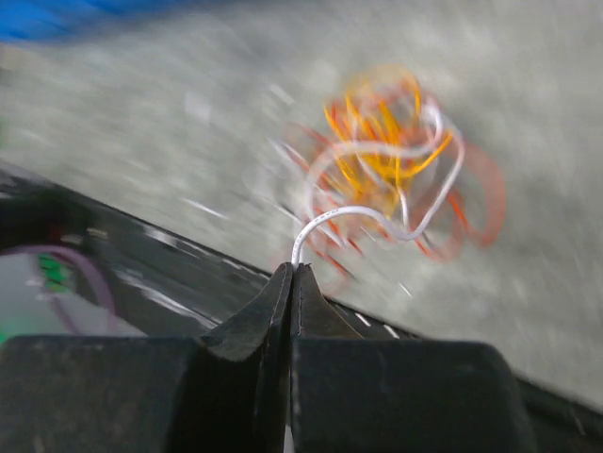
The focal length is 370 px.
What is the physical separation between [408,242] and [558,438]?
0.129 meters

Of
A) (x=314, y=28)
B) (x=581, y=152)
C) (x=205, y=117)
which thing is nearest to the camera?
(x=581, y=152)

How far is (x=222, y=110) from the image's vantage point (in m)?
0.295

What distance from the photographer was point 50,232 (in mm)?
450

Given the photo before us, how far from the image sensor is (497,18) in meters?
0.189

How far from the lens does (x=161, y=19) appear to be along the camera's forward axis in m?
0.318

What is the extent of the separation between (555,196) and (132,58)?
36.2 centimetres

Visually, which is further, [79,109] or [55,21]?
[79,109]

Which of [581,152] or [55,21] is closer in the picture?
[581,152]

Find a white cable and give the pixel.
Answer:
[377, 218]

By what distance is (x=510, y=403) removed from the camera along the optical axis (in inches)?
1.19

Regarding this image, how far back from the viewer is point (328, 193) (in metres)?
0.255

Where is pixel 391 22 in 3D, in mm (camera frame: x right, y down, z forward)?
(48, -119, 217)

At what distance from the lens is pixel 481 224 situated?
20.6 centimetres

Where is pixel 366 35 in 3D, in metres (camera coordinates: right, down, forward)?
(0.035, -0.116, 0.226)

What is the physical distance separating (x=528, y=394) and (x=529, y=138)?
0.462ft

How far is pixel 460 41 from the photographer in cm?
19.9

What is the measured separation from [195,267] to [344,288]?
150mm
